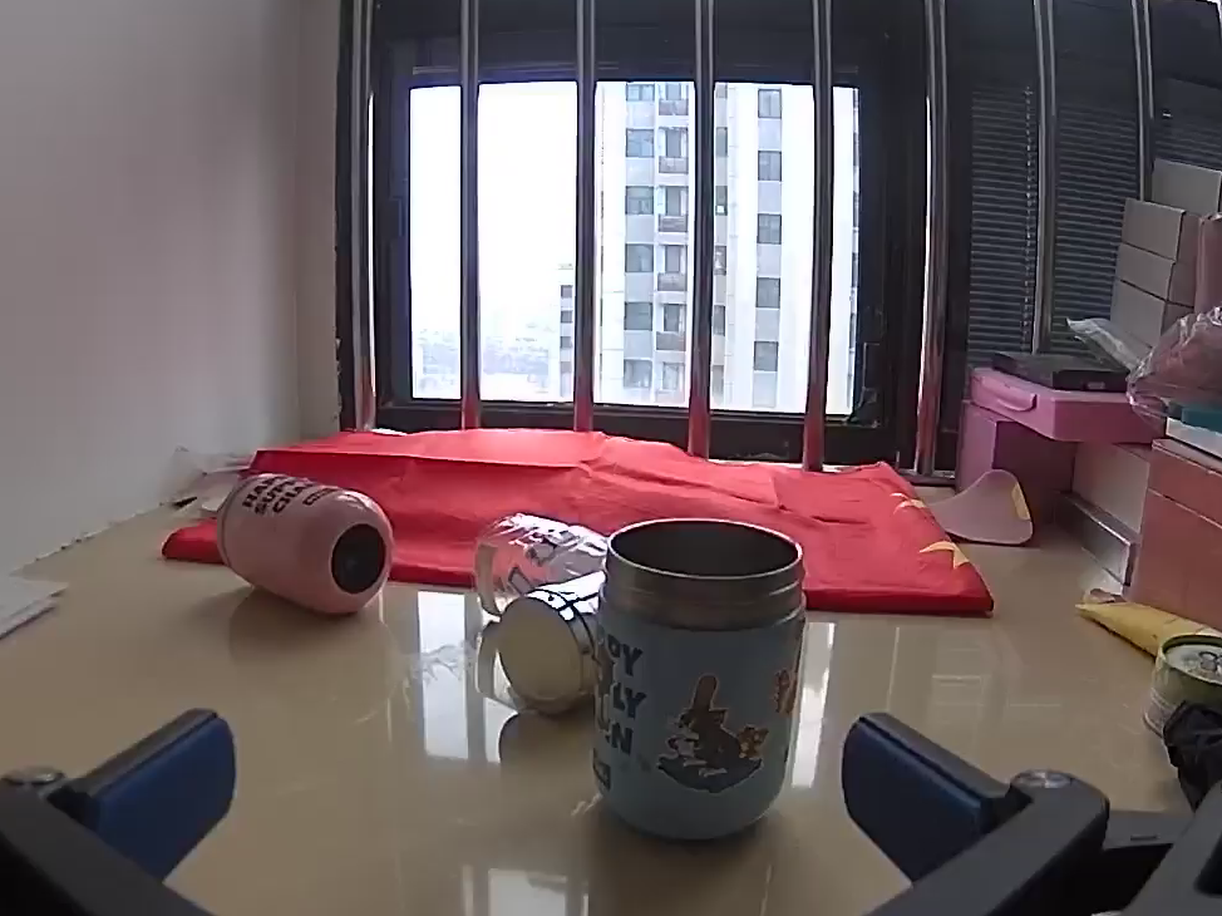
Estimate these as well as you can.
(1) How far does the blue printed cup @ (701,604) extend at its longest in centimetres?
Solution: 13.4
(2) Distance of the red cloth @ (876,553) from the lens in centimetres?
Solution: 72.8
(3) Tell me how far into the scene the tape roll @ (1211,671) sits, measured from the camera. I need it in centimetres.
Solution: 40.2
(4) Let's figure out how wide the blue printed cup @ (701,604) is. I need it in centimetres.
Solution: 7.5
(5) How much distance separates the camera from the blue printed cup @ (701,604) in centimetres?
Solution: 32.5
